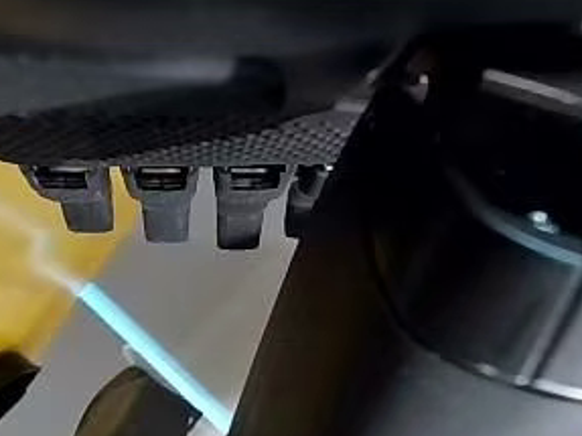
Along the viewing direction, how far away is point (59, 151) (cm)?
9
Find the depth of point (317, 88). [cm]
7
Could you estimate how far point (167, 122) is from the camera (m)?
0.08
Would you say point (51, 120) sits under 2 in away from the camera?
no
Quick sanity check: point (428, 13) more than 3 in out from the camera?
no
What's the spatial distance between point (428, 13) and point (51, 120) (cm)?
4
